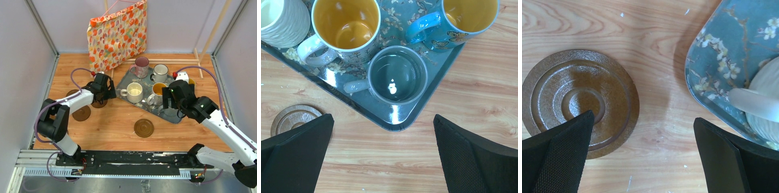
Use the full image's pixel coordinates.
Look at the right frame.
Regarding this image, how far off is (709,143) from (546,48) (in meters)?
0.16

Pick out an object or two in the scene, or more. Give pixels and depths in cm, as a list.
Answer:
- floral tray [728,48]: 18.4 cm

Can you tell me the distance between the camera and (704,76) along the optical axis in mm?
187

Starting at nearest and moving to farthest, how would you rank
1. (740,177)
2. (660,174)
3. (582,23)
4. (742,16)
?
(740,177) → (582,23) → (742,16) → (660,174)

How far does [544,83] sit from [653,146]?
0.13 meters

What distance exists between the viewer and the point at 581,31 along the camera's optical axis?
0.517 ft

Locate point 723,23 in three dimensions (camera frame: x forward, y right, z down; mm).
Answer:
(177, 74, -73)

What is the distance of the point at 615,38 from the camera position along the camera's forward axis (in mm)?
165

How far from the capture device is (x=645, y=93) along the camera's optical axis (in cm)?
18.2

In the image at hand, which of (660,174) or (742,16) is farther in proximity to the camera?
(660,174)

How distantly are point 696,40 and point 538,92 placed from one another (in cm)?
15.7

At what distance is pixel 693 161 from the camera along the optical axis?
213mm

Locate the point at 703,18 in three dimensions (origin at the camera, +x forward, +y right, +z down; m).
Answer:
(0.177, 0.053, -0.079)

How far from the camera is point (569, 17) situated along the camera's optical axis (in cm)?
15.3

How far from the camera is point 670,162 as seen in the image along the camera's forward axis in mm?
207

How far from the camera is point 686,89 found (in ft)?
0.62

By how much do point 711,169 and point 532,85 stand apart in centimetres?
16.7

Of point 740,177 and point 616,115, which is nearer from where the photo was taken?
point 740,177
